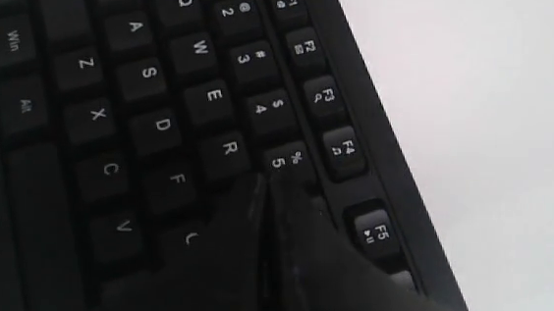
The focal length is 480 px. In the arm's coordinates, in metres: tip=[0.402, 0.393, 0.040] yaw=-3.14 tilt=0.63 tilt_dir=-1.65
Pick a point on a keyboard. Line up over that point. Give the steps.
Keyboard: pixel (141, 62)
Spot straight below the gripper: (257, 233)
Gap right in the picture ≈ -0.040 m
Gap up in the picture ≈ 0.055 m
Picture right, in the arm's axes = (cos(yaw), sin(yaw)) = (cos(-3.14), sin(-3.14)) = (-1.000, -0.002)
Picture up, in the arm's axes = (-sin(yaw), cos(yaw)) = (0.002, -1.000)
Move = gap right · picture right + gap up · picture up = -0.040 · (-1.000, -0.002) + 0.055 · (0.002, -1.000) = (0.040, -0.055) m
New position = tip + move = (0.402, 0.393) + (0.040, -0.055) = (0.442, 0.338) m
Distance to move = √(0.040² + (-0.055)²) = 0.068 m
Lined up before moving (within 0.02 m)? 0.068 ≥ 0.02, so no
